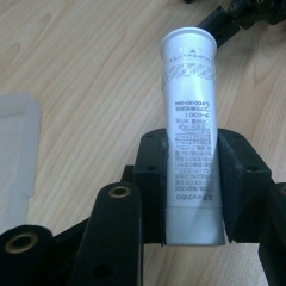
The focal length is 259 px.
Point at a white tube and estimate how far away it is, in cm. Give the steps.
Location: (188, 136)
Endpoints: (167, 137), (217, 136)
Apparent span = √((217 − 167)² + (137 − 136)²) = 50 px
Actual span ≈ 1.9 cm
Distance from the camera = focal length × actual span / apparent span = 259 × 1.9 / 50 = 9.8 cm
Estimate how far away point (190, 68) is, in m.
0.108
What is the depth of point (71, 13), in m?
0.264
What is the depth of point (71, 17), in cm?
26.0
